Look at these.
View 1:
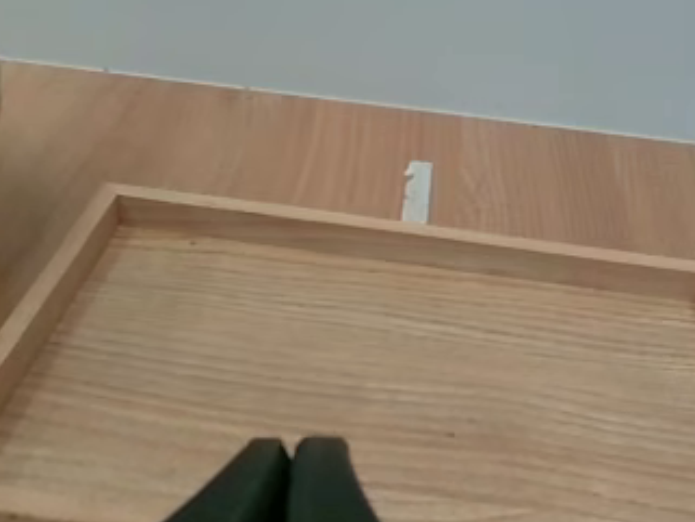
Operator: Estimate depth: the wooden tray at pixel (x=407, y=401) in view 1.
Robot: roughly 11.3 inches
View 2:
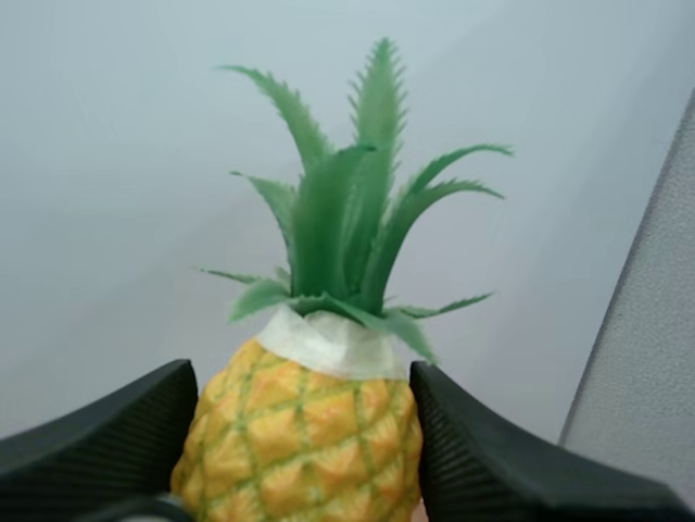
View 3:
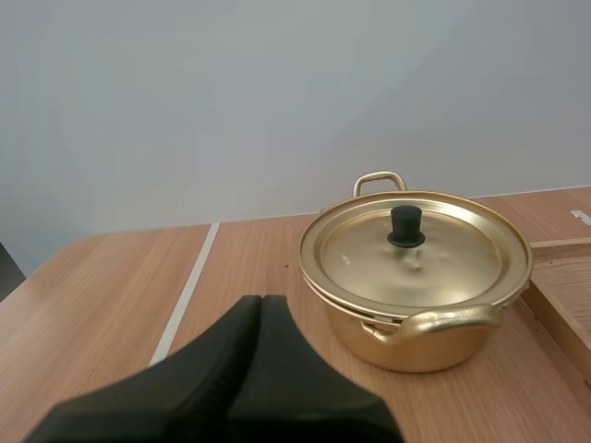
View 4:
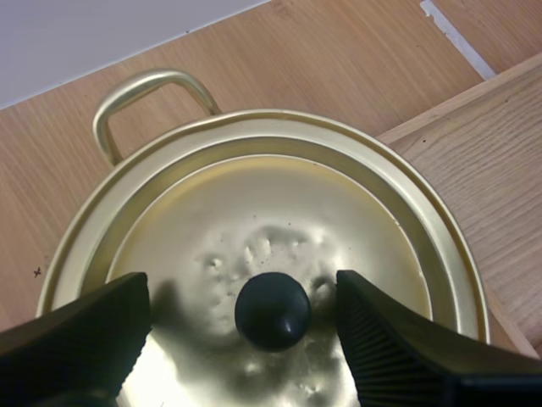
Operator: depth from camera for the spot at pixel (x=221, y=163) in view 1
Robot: roughly 16.6 inches
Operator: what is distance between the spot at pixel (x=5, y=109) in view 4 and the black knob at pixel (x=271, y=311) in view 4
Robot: roughly 9.6 inches
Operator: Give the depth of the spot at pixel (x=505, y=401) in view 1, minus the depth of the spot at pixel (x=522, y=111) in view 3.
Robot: -5.2 inches
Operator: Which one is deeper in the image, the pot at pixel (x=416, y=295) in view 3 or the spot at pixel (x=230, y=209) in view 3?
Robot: the spot at pixel (x=230, y=209) in view 3
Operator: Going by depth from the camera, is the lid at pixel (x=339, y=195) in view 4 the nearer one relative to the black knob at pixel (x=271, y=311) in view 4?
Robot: nope
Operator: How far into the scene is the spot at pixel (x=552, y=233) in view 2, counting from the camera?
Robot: roughly 14.8 inches
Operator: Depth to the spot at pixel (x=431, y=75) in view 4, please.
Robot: roughly 10.0 inches
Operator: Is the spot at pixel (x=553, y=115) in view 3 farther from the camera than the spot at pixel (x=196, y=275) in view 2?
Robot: yep
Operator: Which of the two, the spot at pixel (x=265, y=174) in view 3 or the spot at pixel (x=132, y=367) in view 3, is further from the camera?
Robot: the spot at pixel (x=265, y=174) in view 3
